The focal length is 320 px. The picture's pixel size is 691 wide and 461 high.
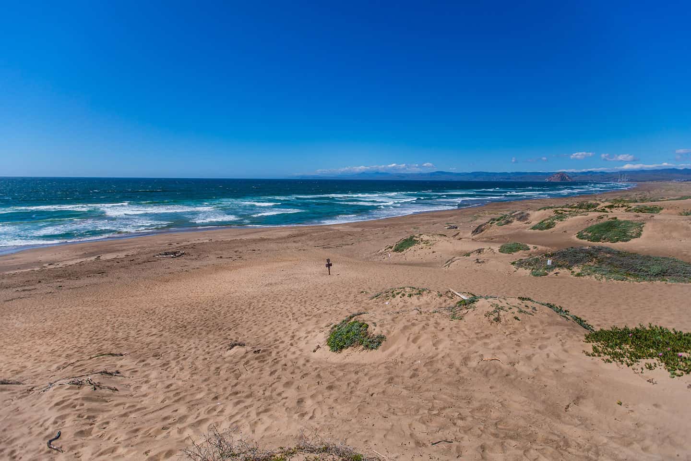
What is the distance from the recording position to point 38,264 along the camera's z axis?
20.8 metres

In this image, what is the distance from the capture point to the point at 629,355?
18.0 ft

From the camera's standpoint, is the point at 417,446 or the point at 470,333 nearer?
the point at 417,446

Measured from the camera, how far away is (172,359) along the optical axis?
25.9ft

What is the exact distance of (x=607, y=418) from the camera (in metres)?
4.32

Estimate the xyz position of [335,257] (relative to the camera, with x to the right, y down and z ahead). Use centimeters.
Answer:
(-69, 182, 2164)

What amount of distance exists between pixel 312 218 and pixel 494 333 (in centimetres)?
3791

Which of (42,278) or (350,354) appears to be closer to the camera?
(350,354)

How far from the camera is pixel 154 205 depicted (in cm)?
5488

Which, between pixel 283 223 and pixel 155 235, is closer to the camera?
pixel 155 235

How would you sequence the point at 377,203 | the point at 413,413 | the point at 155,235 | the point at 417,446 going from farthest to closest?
the point at 377,203 → the point at 155,235 → the point at 413,413 → the point at 417,446

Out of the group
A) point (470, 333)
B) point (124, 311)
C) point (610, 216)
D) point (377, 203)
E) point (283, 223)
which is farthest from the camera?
point (377, 203)

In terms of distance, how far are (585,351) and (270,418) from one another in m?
5.55

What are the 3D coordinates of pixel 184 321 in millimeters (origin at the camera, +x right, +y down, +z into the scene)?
(-5328, 3025, 10695)

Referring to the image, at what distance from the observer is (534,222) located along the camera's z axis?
2567 cm

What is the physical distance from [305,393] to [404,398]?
5.82ft

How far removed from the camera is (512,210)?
4672cm

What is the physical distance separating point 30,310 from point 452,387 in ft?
52.9

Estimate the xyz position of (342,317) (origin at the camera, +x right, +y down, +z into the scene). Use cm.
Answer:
(-9, 253, 938)

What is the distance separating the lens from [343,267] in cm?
1803

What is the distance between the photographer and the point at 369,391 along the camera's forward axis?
218 inches

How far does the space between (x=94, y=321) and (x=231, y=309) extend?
4609 millimetres

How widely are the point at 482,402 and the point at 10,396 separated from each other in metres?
8.11
